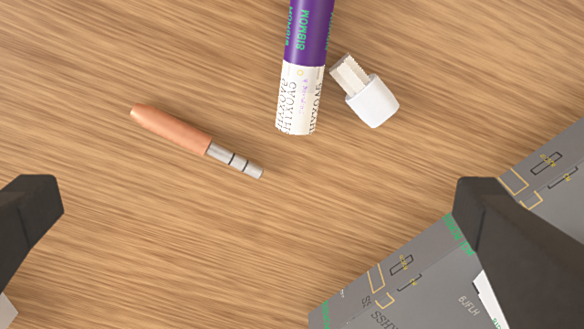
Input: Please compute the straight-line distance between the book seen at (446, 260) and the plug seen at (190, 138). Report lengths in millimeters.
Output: 139mm
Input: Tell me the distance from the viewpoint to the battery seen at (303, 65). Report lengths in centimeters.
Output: 18.8cm
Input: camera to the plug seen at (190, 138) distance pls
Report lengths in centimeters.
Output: 20.9cm
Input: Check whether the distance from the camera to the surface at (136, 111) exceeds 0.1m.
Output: Yes
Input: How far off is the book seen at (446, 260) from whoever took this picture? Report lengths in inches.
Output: 8.8in
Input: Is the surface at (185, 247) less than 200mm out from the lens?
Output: No
